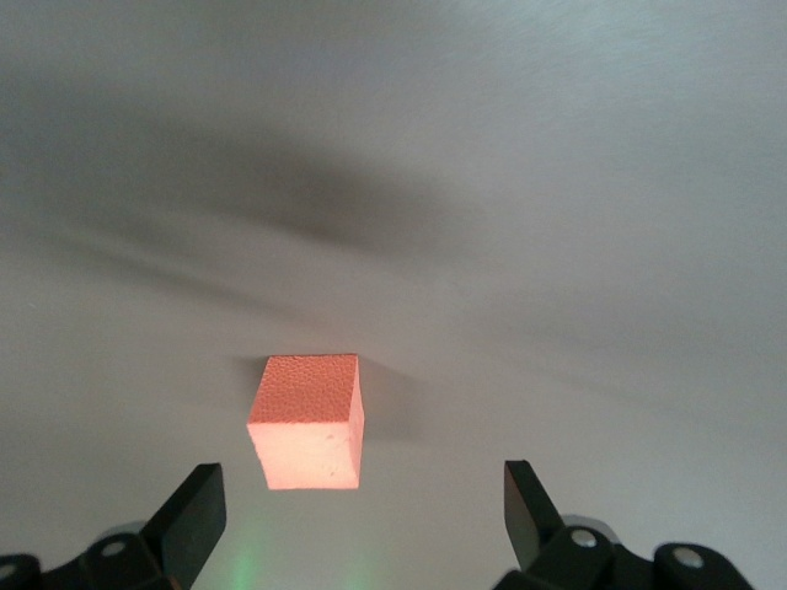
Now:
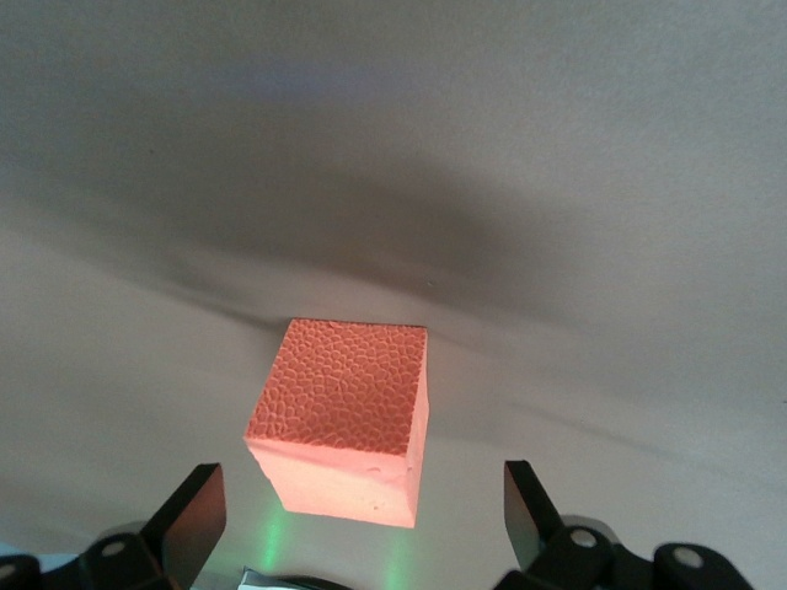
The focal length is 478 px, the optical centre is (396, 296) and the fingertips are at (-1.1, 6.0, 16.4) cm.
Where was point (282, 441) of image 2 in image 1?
[272, 424]
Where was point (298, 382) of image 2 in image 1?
[278, 392]
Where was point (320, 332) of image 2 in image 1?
[289, 362]
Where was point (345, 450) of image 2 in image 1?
[310, 425]
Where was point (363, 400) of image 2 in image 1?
[320, 397]
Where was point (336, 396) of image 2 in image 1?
[303, 396]
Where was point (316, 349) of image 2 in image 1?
[287, 372]
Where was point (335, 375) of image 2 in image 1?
[301, 385]
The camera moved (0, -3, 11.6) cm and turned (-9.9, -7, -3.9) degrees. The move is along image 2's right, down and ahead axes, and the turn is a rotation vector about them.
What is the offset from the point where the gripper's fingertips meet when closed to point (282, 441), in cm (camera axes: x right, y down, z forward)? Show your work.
Same point in image 1: (272, 424)
Lens distortion: small
With the camera's turn undone = (272, 424) rotated by (9.9, 7, 3.9) degrees = (330, 330)
Disparity in y = 330 - 441 = -111 px
Pixels from centre = 330 - 296 = 34 px
Depth = (focal length × move down - pixels from centre × move ahead) / disparity = (478 × (-3) - 34 × 11.6) / (-111) = (-1434 - 394.4) / (-111) = -1828.4 / (-111) = 16.5 cm
Right of the camera = (x - centre x) × depth / focal length = (282 - 396) × 16.5 / 478 = -3.9 cm
Down from the camera = (y - centre y) × depth / focal length = (441 - 296) × 16.5 / 478 = 5.0 cm
Offset = (right, down, depth) - fingertips = (-3.9, 5.0, 16.5) - (-1.1, 6.0, 16.4) = (-2.8, -1.0, 0.1) cm
Would closing now pinch that exact spot? maybe
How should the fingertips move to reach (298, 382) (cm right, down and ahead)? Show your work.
Same point in image 1: (278, 392)
Lens distortion: small
With the camera's turn undone = (278, 392) rotated by (9.9, 7, 3.9) degrees = (337, 301)
Disparity in y = 301 - 382 = -81 px
Pixels from centre = 301 - 296 = 5 px
Depth = (focal length × move down - pixels from centre × move ahead) / disparity = (478 × (-3) - 5 × 11.6) / (-81) = (-1434 - 58) / (-81) = -1492 / (-81) = 18.4 cm
Right of the camera = (x - centre x) × depth / focal length = (298 - 396) × 18.4 / 478 = -3.8 cm
Down from the camera = (y - centre y) × depth / focal length = (382 - 296) × 18.4 / 478 = 3.3 cm
Offset = (right, down, depth) - fingertips = (-3.8, 3.3, 18.4) - (-1.1, 6.0, 16.4) = (-2.7, -2.7, 2.0) cm
Would closing now pinch that exact spot? no
